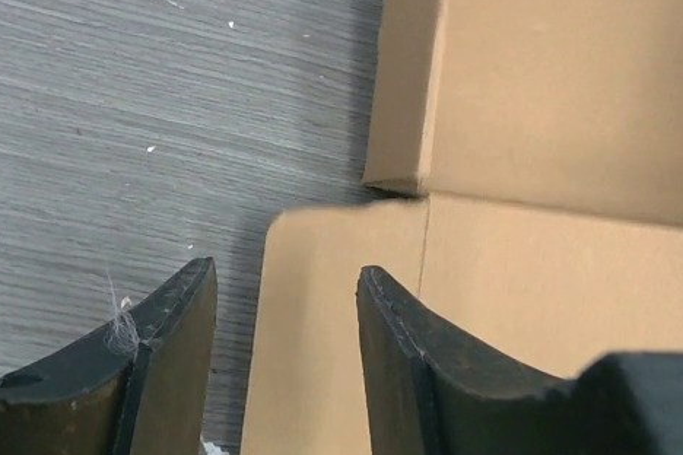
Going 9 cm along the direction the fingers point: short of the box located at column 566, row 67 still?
Yes.
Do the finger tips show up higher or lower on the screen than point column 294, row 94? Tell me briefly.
The finger tips are lower in the image.
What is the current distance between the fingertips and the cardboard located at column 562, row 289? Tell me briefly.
12.5 cm.
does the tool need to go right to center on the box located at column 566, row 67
Yes.
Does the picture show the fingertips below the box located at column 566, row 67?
Yes.
